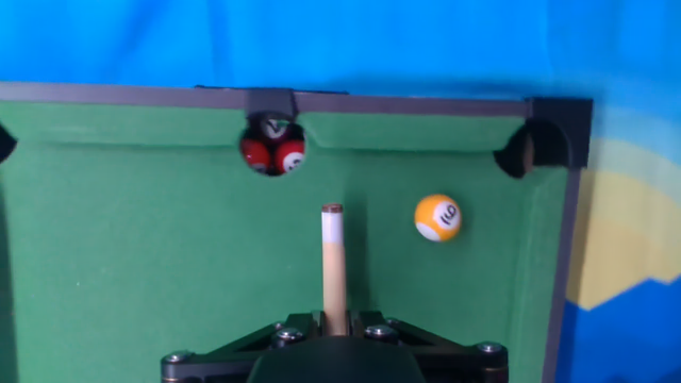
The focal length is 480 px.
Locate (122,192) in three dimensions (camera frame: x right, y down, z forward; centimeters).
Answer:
(-11.8, 0.3, 25.8)

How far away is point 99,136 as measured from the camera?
0.773 feet

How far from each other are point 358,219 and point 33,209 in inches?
6.80

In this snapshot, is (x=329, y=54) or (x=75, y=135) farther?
(x=329, y=54)

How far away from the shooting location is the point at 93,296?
26.5 centimetres

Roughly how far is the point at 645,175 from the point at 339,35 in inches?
9.93

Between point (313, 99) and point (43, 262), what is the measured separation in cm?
16.8

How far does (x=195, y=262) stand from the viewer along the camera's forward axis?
270mm

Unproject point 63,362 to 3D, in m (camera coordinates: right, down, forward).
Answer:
(-0.156, 0.097, 0.268)

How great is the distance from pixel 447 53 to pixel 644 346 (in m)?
0.287

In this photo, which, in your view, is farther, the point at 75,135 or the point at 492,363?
the point at 75,135

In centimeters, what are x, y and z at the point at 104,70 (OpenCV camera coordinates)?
(-14.6, -7.1, 29.4)

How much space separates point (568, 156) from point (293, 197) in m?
0.157

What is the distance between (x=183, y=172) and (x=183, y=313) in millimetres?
80

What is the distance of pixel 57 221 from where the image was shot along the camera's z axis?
0.256 m

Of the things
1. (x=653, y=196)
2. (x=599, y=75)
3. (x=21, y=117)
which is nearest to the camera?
(x=21, y=117)

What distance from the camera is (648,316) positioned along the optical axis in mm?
386

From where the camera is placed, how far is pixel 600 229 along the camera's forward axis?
367 millimetres

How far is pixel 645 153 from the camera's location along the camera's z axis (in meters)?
0.361

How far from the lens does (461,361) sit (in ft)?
0.405

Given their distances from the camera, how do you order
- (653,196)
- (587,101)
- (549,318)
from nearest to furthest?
(587,101) → (549,318) → (653,196)

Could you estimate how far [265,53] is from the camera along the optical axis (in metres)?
0.306

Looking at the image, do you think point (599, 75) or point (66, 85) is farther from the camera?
point (599, 75)
